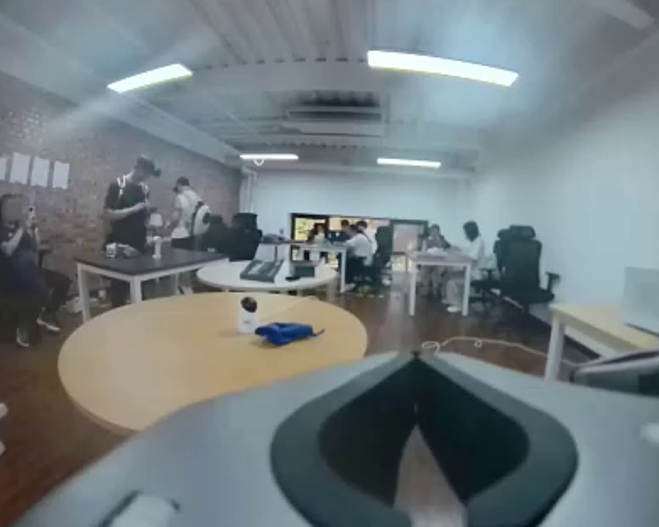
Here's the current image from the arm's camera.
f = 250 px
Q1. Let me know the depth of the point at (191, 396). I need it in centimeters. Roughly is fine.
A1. 52 centimeters

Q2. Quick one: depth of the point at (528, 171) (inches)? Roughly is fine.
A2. 98 inches

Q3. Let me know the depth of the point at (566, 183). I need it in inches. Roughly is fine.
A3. 69 inches

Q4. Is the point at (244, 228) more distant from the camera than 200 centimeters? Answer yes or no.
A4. yes

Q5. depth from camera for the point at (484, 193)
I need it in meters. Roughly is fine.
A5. 3.88 meters

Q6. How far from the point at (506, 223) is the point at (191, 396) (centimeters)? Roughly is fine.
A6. 393 centimeters

